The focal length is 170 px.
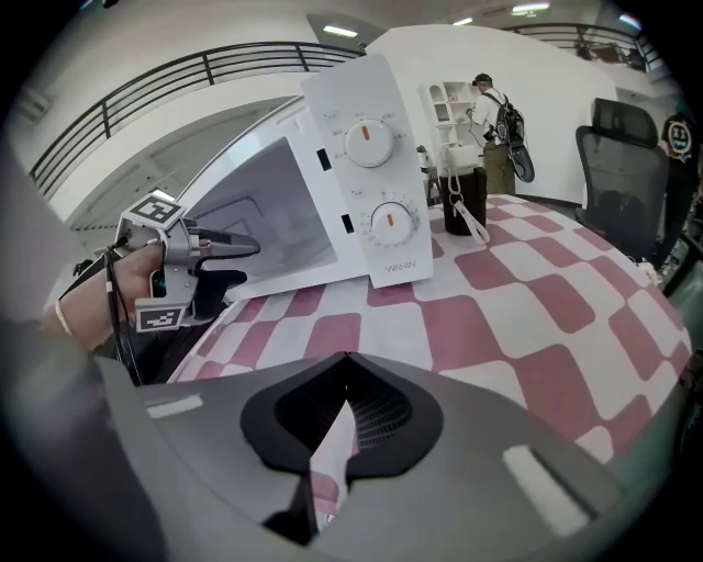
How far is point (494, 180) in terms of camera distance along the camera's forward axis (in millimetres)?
1606

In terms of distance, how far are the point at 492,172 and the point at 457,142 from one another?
2.027 feet

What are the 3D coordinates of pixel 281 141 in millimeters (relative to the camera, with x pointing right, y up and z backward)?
(-79, 151, -146)

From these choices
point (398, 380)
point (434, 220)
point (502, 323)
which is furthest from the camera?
point (434, 220)

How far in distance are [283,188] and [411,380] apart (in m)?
0.489

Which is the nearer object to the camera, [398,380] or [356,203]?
[398,380]

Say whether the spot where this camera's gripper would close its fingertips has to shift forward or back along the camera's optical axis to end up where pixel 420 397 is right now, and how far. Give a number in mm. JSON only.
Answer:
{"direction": "back", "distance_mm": 49}

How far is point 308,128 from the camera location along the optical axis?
0.441 ft

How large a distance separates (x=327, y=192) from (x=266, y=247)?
354mm

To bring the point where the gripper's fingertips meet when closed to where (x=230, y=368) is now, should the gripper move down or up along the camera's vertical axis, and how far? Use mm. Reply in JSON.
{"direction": "down", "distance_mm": 78}

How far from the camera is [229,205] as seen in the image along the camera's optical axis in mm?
340

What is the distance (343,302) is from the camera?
0.231 m

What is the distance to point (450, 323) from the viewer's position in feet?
0.493

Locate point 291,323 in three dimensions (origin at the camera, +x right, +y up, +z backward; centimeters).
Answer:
(-8.9, -6.7, -22.8)

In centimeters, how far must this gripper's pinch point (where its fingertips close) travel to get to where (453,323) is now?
11.5

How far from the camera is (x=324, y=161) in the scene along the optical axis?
15.4cm

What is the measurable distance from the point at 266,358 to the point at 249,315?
0.419 ft

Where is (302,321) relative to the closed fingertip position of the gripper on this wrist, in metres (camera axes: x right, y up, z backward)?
(-0.064, -0.009, -0.119)

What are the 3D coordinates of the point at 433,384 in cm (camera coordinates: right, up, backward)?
(3.8, -5.1, -6.7)

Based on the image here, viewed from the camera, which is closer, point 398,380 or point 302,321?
point 398,380

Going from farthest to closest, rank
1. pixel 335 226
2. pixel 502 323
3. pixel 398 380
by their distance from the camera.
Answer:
pixel 335 226 → pixel 502 323 → pixel 398 380

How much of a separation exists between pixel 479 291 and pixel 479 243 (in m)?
0.103

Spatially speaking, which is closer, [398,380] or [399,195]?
[398,380]

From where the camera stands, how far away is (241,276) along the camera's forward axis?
0.223 metres

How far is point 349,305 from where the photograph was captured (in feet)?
0.723

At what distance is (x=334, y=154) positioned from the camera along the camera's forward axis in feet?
0.410
